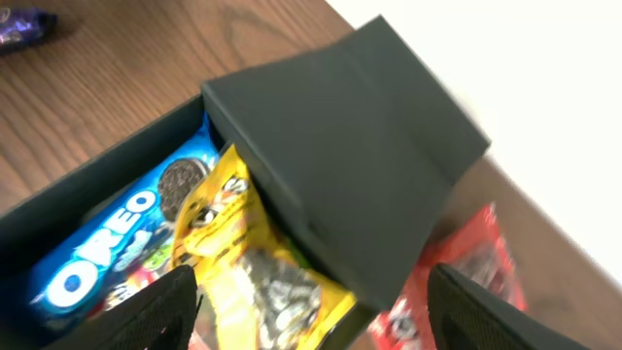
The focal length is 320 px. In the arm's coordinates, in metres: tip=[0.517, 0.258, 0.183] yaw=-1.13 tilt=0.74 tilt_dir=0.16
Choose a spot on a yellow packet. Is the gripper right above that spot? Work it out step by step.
Yellow packet: pixel (279, 305)
Where the gripper would land: (261, 274)
Error right in the picture ≈ 0.012 m
Error up in the picture ≈ -0.021 m
Picture right, in the arm's axes = (cos(yaw), sin(yaw)) = (cos(-1.13), sin(-1.13)) = (0.427, -0.904)
Picture up, in the arm's axes = (-sin(yaw), cos(yaw)) = (0.904, 0.427)
Move = error right × picture right + error up × picture up = 0.012 × (0.427, -0.904) + (-0.021) × (0.904, 0.427) = (-0.014, -0.020) m
Target = tip + move = (0.517, 0.258) + (-0.014, -0.020) = (0.503, 0.238) m
Length of the move = √((-0.014)² + (-0.020)²) = 0.024 m
Lined up (within 0.02 m)? 0.024 ≥ 0.02, so no
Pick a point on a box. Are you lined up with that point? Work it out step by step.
Box: pixel (353, 135)
Where the gripper would land: (261, 274)
Error right in the picture ≈ 0.080 m
Error up in the picture ≈ 0.121 m
Picture right, in the arm's axes = (cos(yaw), sin(yaw)) = (cos(-1.13), sin(-1.13)) = (0.427, -0.904)
Picture up, in the arm's axes = (-sin(yaw), cos(yaw)) = (0.904, 0.427)
Move = error right × picture right + error up × picture up = 0.080 × (0.427, -0.904) + 0.121 × (0.904, 0.427) = (0.144, -0.021) m
Target = tip + move = (0.517, 0.258) + (0.144, -0.021) = (0.661, 0.237) m
Length of the move = √(0.144² + (-0.021)²) = 0.146 m
Lined up (within 0.02 m)? 0.146 ≥ 0.02, so no
